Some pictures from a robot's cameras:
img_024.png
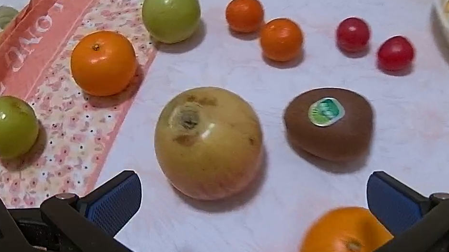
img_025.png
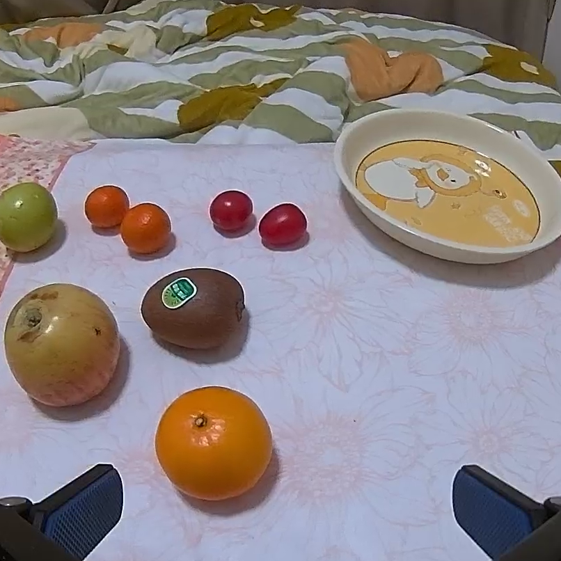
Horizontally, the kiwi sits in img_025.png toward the left.
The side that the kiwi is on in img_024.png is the right.
